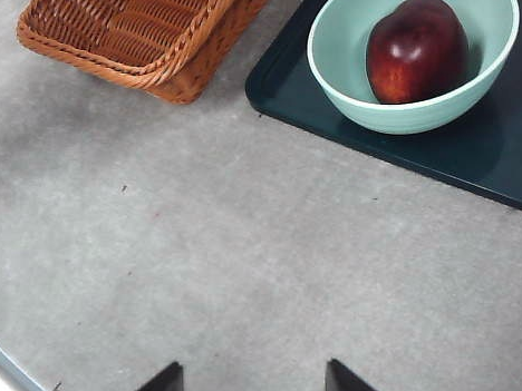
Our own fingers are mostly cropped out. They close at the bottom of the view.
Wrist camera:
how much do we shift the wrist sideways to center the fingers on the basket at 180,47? 2 inches to the left, approximately.
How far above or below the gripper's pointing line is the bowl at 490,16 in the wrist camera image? You need 4 inches up.
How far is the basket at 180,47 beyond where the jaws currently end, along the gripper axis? The basket at 180,47 is 11 inches ahead.
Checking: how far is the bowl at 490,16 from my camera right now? About 12 inches from the camera.
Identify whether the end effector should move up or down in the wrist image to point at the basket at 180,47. Nudge it up.
